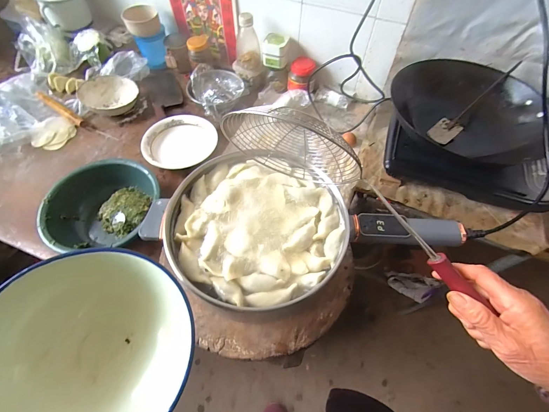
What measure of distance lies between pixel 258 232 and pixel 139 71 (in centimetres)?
78.2

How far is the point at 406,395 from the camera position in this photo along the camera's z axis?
1.002 metres

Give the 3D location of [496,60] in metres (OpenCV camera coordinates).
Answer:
(0.506, -0.330, 0.621)

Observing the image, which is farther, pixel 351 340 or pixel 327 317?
pixel 351 340

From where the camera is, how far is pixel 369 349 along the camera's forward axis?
106.1cm

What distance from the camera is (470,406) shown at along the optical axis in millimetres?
927

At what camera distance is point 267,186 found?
0.477 meters

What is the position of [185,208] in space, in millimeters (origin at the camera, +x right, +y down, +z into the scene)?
(-148, 4, 454)

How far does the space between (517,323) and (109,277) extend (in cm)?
41.0

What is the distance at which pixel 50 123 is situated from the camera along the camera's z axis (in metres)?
0.752

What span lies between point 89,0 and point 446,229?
4.192ft

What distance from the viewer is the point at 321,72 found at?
0.831 metres

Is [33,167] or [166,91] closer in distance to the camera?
[33,167]

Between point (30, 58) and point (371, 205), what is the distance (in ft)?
3.797

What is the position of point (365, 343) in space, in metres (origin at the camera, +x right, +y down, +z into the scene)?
(0.358, 0.541, 1.070)

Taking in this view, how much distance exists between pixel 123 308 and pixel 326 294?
33.4 cm

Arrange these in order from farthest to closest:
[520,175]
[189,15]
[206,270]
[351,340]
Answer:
[351,340], [189,15], [520,175], [206,270]

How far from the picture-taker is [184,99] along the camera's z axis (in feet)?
2.834

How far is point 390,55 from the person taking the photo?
0.725 metres

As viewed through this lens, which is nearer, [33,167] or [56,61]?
[33,167]

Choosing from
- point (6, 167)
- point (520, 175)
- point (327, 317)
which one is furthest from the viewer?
point (6, 167)

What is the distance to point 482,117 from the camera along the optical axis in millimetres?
611

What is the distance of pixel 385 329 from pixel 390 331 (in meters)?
0.019
